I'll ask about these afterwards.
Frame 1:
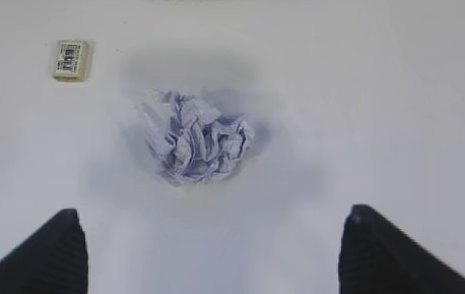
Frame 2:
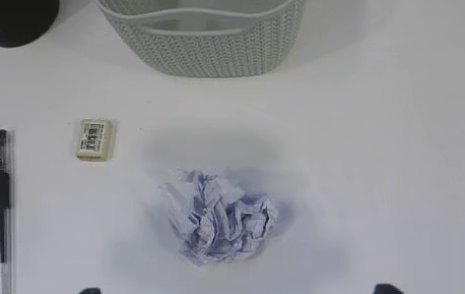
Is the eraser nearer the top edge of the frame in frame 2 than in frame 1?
no

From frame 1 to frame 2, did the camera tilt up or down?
up

